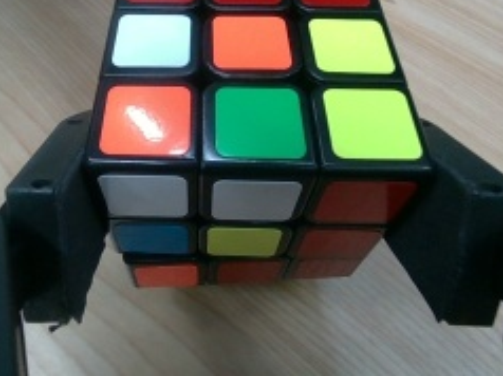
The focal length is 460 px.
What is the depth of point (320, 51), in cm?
7.7
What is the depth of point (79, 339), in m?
0.12
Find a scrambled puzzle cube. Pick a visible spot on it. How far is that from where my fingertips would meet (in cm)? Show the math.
Where the fingertips would meet: pixel (232, 148), depth ≈ 11.2 cm
Scrambled puzzle cube: pixel (256, 165), depth ≈ 6.6 cm
Ahead = object depth − fingertip depth = 6.6 − 11.2 = -4.6 cm
Right of the fingertips ≈ 0.0 cm
Down from the fingertips ≈ 0.0 cm
Total distance = √(ahead² + right² + down²) = √((-4.6)² + 0.0² + 0.0²) = 4.6 cm
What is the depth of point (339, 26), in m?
0.08
